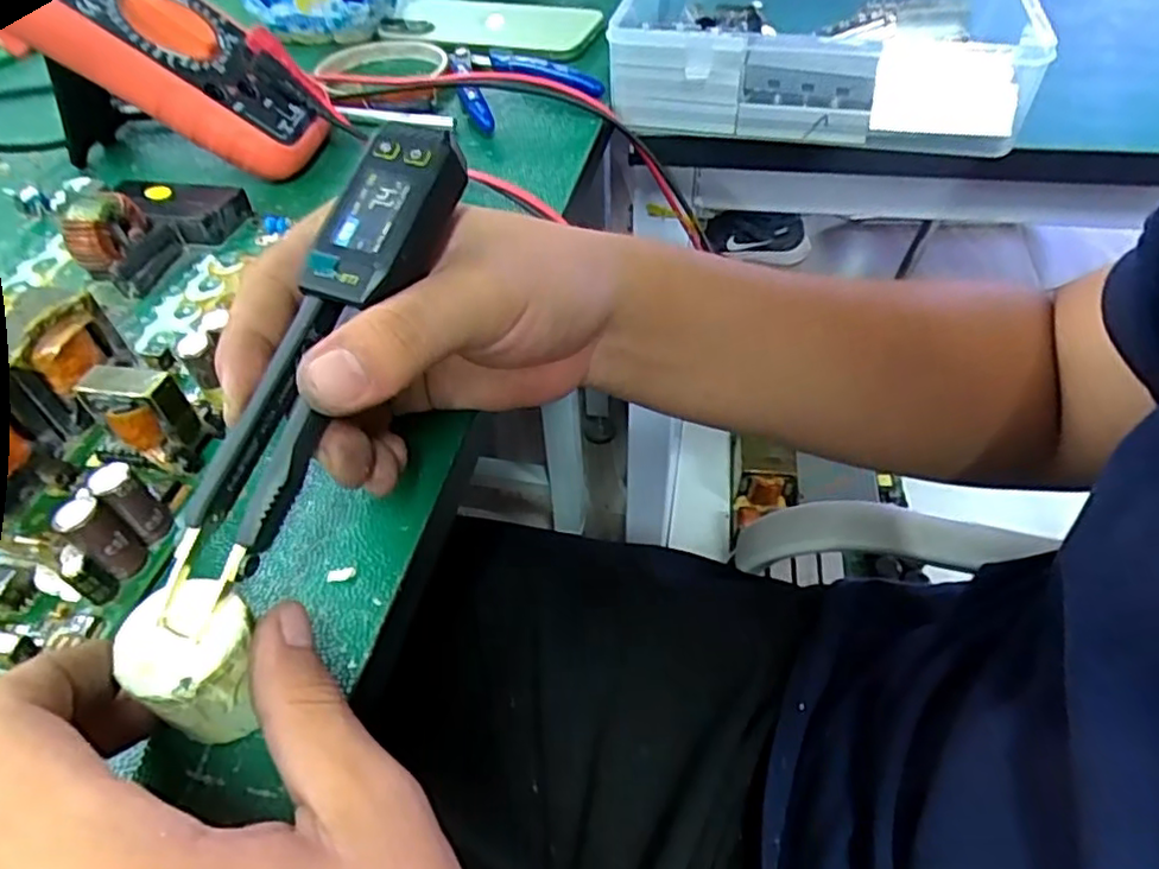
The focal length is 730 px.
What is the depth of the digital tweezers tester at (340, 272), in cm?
19.2
